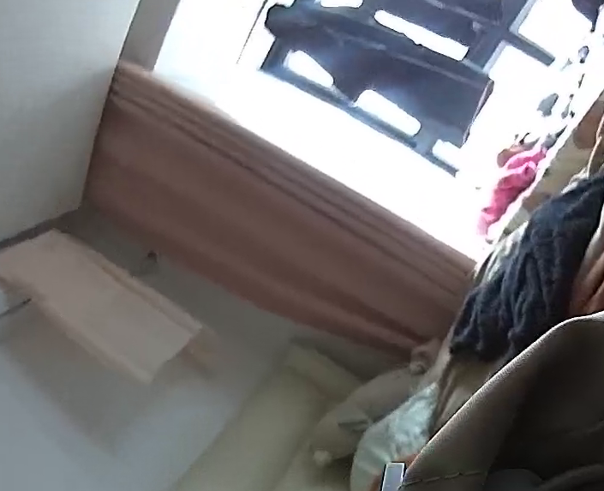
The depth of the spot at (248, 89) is 2.57 m.
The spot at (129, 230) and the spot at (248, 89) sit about 0.88 m from each other.
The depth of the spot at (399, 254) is 1.87 m.
